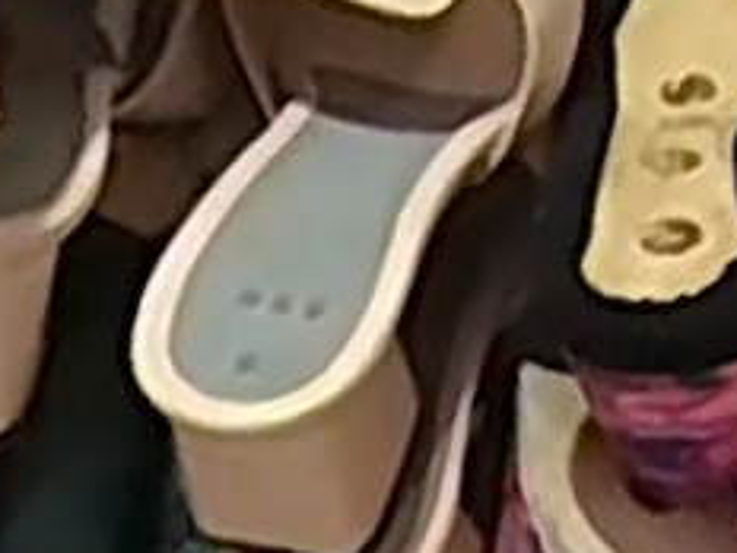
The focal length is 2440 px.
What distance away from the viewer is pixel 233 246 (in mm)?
567

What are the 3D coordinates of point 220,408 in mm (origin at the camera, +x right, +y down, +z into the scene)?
(-32, 28, 529)

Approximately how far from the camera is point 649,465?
57.0 centimetres

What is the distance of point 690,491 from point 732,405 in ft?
0.145

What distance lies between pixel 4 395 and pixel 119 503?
0.234 ft

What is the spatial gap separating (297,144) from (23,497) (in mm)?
109

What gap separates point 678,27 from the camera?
2.163 ft

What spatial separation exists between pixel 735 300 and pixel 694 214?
1.32 inches

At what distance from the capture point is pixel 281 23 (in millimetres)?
620

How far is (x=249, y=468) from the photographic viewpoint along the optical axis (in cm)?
55.7

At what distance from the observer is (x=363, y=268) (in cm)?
55.4

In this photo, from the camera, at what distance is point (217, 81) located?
2.039ft

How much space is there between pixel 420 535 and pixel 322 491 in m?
0.032

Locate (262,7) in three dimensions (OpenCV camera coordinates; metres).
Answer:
(-0.026, -0.067, 0.620)

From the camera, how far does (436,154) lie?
1.917 feet

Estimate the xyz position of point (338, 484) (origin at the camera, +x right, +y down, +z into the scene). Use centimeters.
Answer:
(-0.7, 4.7, 55.7)

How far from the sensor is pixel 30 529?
60.3 centimetres
